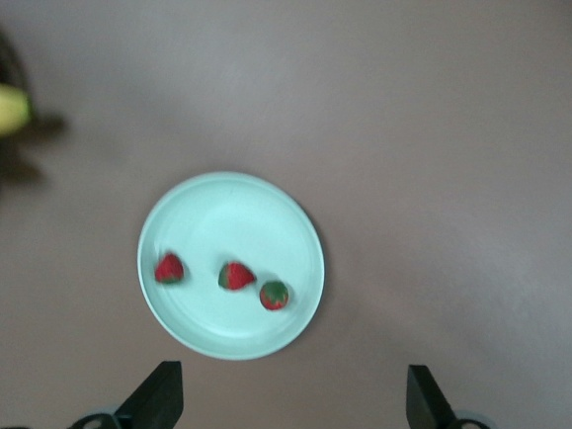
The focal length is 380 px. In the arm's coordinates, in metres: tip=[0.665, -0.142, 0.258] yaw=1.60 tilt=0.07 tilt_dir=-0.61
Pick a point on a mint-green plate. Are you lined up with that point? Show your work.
Mint-green plate: pixel (218, 217)
Where the gripper would land: (319, 268)
Error right in the image ≈ -0.110 m
Error up in the image ≈ 0.051 m
Image right, in the arm's axes = (cos(yaw), sin(yaw)) = (cos(1.60), sin(1.60)) = (-0.029, 1.000)
Image up, in the arm's axes = (-sin(yaw), cos(yaw)) = (-1.000, -0.029)
Move = error right · image right + error up · image up = -0.110 · (-0.029, 1.000) + 0.051 · (-1.000, -0.029) = (-0.048, -0.111) m
Target = tip + move = (0.665, -0.142) + (-0.048, -0.111) = (0.617, -0.253) m
Distance to move = √((-0.048)² + (-0.111)²) = 0.121 m
Lined up (within 0.02 m)? 0.121 ≥ 0.02, so no
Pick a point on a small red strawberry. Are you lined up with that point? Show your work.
Small red strawberry: pixel (235, 276)
Where the gripper would land: (319, 268)
Error right in the image ≈ -0.089 m
Error up in the image ≈ -0.009 m
Image right, in the arm's axes = (cos(yaw), sin(yaw)) = (cos(1.60), sin(1.60)) = (-0.029, 1.000)
Image up, in the arm's axes = (-sin(yaw), cos(yaw)) = (-1.000, -0.029)
Move = error right · image right + error up · image up = -0.089 · (-0.029, 1.000) + (-0.009) · (-1.000, -0.029) = (0.012, -0.089) m
Target = tip + move = (0.665, -0.142) + (0.012, -0.089) = (0.677, -0.231) m
Distance to move = √(0.012² + (-0.089)²) = 0.090 m
Lined up (within 0.02 m)? 0.090 ≥ 0.02, so no
